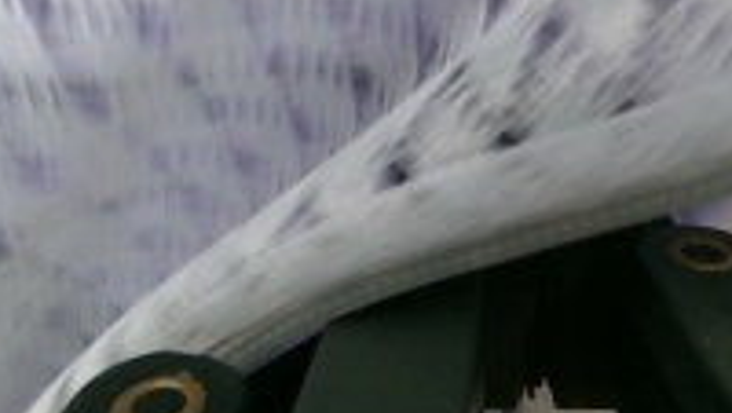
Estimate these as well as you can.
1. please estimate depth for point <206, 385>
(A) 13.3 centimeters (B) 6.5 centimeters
B
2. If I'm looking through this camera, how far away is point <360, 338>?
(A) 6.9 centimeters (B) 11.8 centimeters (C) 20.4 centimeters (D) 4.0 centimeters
A
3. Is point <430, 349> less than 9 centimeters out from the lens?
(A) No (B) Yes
B
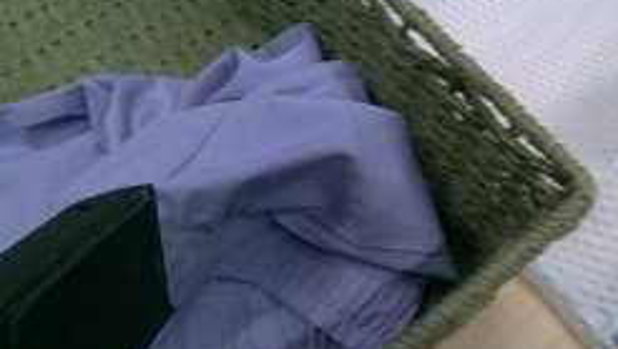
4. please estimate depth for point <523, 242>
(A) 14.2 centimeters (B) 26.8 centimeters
A
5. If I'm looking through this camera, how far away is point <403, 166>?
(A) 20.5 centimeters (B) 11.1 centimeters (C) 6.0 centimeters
A
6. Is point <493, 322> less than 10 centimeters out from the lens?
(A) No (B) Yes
A
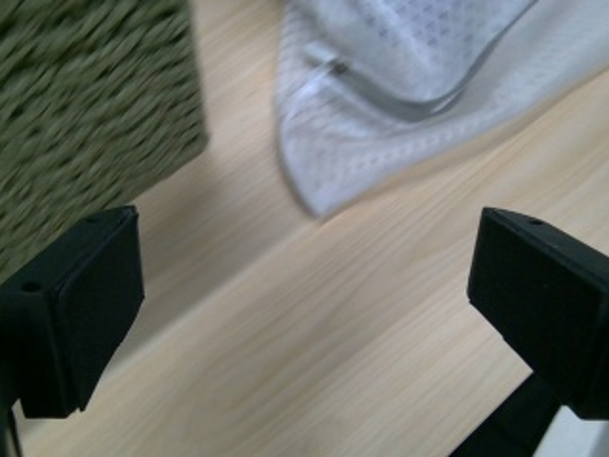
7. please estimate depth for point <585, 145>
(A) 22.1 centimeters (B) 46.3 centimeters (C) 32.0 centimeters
A
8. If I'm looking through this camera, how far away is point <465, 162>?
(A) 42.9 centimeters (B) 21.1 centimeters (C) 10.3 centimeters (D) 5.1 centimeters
B
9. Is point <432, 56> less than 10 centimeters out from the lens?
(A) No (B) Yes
A
